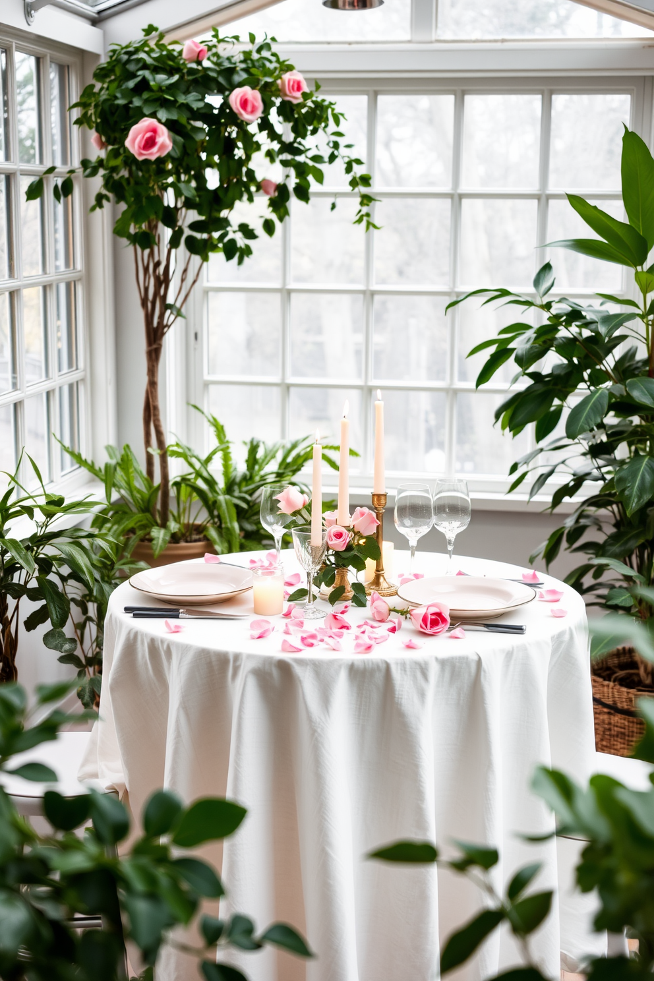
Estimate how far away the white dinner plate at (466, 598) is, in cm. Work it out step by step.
Opposite edges: (397, 595), (535, 591)
Actual size ~ 28.3 cm
Size in pixels = sqrt((535 - 397)**2 + (595 - 591)**2) = 138 px
Focal length ~ 940 px
Distance = focal length * actual size / size in pixels = 940 * 28.3 / 138 = 192.8 cm
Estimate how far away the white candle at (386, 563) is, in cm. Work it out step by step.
Opposite edges: (387, 540), (387, 580)
Actual size ~ 8.7 cm
Size in pixels = 580 - 540 = 40 px
Distance = focal length * actual size / size in pixels = 940 * 8.7 / 40 = 204.4 cm
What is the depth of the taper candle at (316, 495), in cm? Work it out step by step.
Opposite edges: (316, 430), (315, 546)
Actual size ~ 22.2 cm
Size in pixels = sqrt((316 - 315)**2 + (546 - 430)**2) = 116 px
Distance = focal length * actual size / size in pixels = 940 * 22.2 / 116 = 179.9 cm
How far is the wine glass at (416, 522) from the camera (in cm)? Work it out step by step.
Opposite edges: (412, 483), (412, 573)
Actual size ~ 18.7 cm
Size in pixels = 573 - 483 = 90 px
Distance = focal length * actual size / size in pixels = 940 * 18.7 / 90 = 195.3 cm
